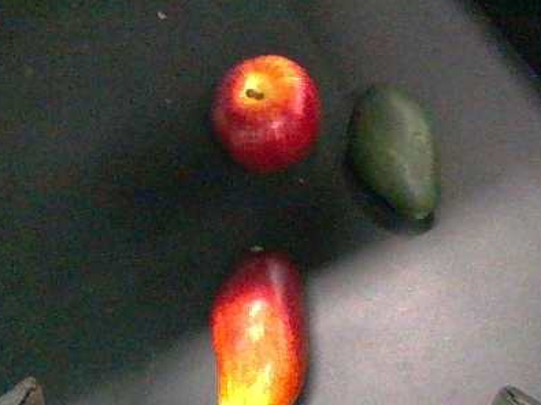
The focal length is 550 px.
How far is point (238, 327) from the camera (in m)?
0.354
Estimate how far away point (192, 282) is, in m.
0.424
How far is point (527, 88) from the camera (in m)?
0.392
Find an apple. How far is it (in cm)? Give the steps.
Pixel: (266, 111)
Edge pixels: (242, 61), (293, 163)
Apparent span = √((293 − 242)² + (163 − 61)²) = 114 px
Physical span ≈ 8.1 cm
Depth = focal length × physical span ÷ apparent span = 550 × 8.1 ÷ 114 = 39.1 cm
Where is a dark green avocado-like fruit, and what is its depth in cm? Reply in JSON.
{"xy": [393, 149], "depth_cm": 36.2}
